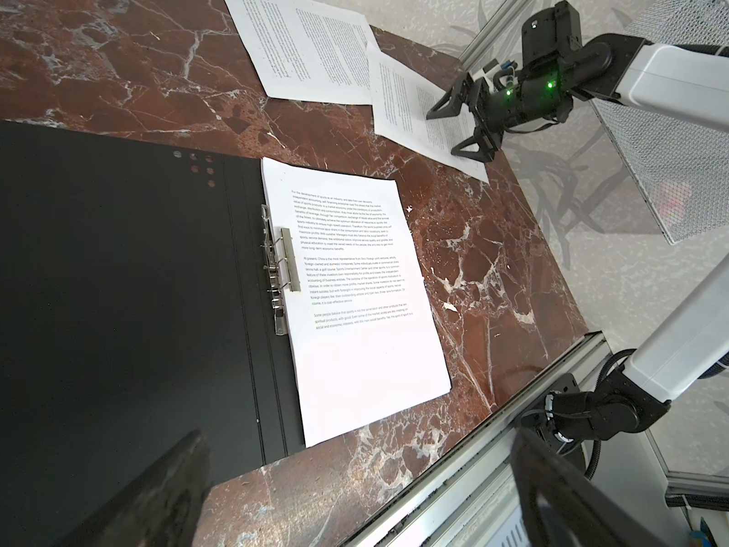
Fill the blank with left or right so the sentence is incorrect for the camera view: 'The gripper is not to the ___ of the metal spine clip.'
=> Right
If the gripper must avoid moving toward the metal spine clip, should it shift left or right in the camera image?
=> Right
